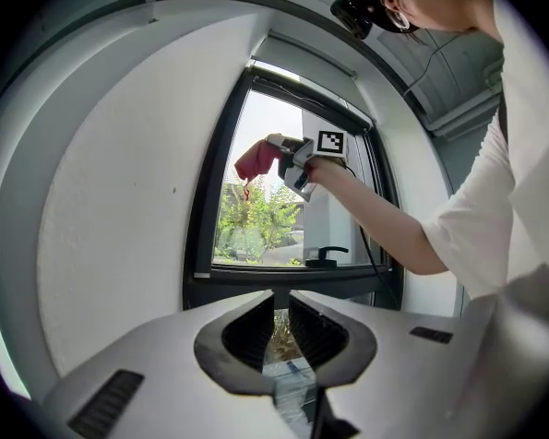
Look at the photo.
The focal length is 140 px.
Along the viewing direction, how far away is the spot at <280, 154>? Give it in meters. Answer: 0.314 m
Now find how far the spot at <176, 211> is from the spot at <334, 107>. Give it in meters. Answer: 0.790 m
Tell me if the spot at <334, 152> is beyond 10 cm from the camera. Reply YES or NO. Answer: YES
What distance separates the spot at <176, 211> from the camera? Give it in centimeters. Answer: 17.3 cm
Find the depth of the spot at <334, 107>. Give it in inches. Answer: 21.6 in
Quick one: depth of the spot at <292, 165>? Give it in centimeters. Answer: 29.4 cm
